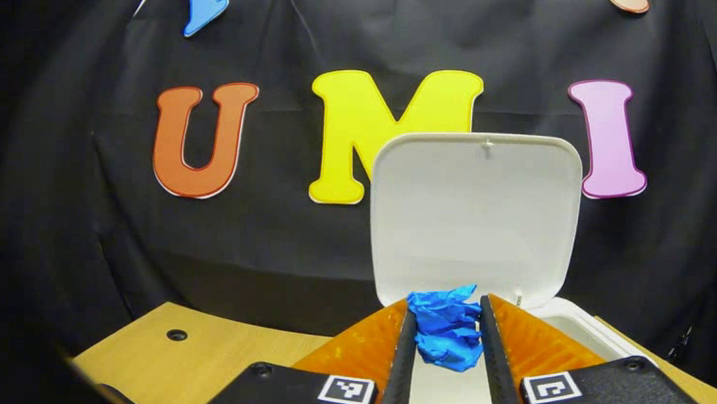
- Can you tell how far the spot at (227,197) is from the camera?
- About 60.7 cm
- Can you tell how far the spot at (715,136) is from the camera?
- About 32.7 cm
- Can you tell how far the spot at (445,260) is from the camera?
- About 24.7 cm
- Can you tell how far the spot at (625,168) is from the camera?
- About 45.2 cm
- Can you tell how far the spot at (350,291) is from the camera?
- About 58.2 cm
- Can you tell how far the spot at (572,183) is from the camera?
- About 21.8 cm
